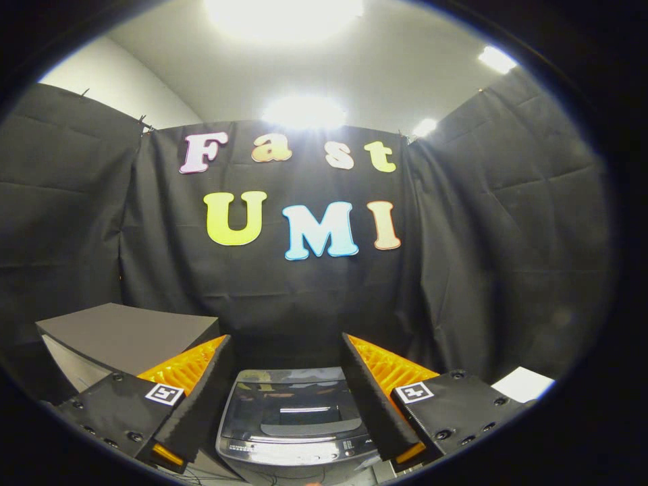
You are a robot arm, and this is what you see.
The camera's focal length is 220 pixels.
So how far away from us is pixel x=345, y=244 in this picture?
Options: 1078 millimetres | 493 millimetres
1078 millimetres
how far away is pixel x=397, y=241 from the camera in this shot
Options: 274 millimetres | 135 millimetres | 558 millimetres | 1137 millimetres
1137 millimetres
distance from camera to pixel x=268, y=270?
Options: 493 millimetres | 998 millimetres
998 millimetres
How far does pixel x=271, y=222 lie from the point of view of this shot?
Options: 429 millimetres | 274 millimetres | 1053 millimetres | 672 millimetres
1053 millimetres
Depth check: is pixel x=222, y=214 in front of pixel x=192, y=324 from the camera's point of view?
Options: No | Yes
No
